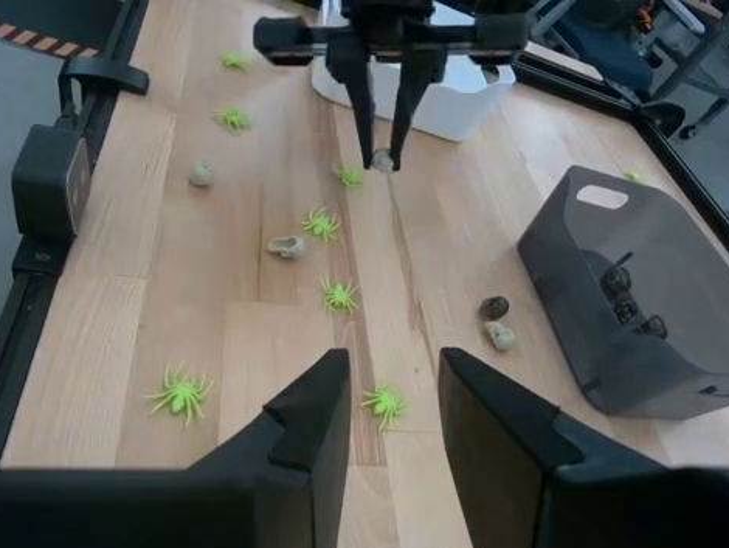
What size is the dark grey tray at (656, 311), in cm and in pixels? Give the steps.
Physical span ≈ 20.4 cm
Edge pixels: (551, 194), (717, 409)
Span in pixels = sqrt((717 - 551)^2 + (409 - 194)^2) = 272 px
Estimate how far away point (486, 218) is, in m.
0.475
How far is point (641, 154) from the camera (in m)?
0.739
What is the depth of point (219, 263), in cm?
32.4
